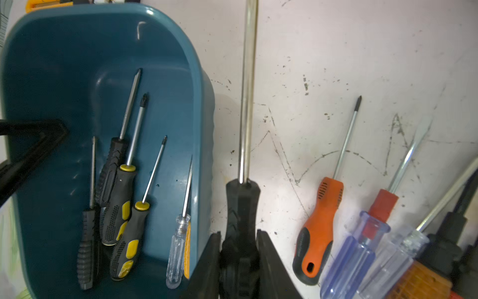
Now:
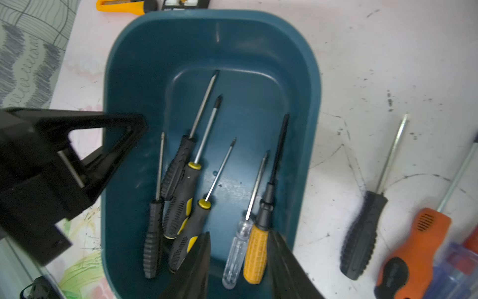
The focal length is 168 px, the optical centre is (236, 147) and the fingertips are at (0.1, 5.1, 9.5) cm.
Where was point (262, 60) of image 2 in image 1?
[180, 56]
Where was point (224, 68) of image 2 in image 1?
[147, 66]
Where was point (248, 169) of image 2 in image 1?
[181, 165]
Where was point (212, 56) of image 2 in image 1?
[132, 54]
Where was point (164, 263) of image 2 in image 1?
[104, 272]
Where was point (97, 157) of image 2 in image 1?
[2, 169]
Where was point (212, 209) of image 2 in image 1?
[153, 210]
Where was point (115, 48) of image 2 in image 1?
[6, 49]
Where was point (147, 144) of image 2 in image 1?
[76, 150]
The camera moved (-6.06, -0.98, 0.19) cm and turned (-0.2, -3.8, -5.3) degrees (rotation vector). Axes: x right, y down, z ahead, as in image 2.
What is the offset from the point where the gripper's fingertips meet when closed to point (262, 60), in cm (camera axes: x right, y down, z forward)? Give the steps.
Match in image 1: (180, 56)
Lens distortion: small
Corrected for the turn = (180, 56) rotated by (0.2, 3.8, 5.3) degrees = (200, 53)
Disparity in x = 200 - 262 = -62 px
Pixels from centre = 200 - 236 = -36 px
Depth = (focal length × move right - pixels from centre × move ahead) / disparity = (168 × (-6.06) - (-36) × 0.19) / (-62) = (-1018.08 - (-6.84)) / (-62) = -1011.24 / (-62) = 16.3 cm
Right of the camera ≈ 2.5 cm
Down from the camera ≈ -7.8 cm
Offset = (right, down, depth) - fingertips = (2.5, -7.8, 16.3) - (0.1, 5.1, 9.5) = (2.4, -12.9, 6.8) cm
Between the fingers? no
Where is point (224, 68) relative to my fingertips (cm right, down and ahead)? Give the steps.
Match in image 1: (147, 66)
Lens distortion: small
Corrected for the turn = (147, 66) rotated by (0.2, 3.8, 5.3) degrees = (168, 61)
Disparity in x = 168 - 224 = -56 px
Pixels from centre = 168 - 236 = -68 px
Depth = (focal length × move right - pixels from centre × move ahead) / disparity = (168 × (-6.06) - (-68) × 0.19) / (-56) = (-1018.08 - (-12.92)) / (-56) = -1005.16 / (-56) = 17.9 cm
Right of the camera ≈ -1.3 cm
Down from the camera ≈ -7.9 cm
Offset = (right, down, depth) - fingertips = (-1.3, -7.9, 17.9) - (0.1, 5.1, 9.5) = (-1.4, -13.0, 8.4) cm
Between the fingers? no
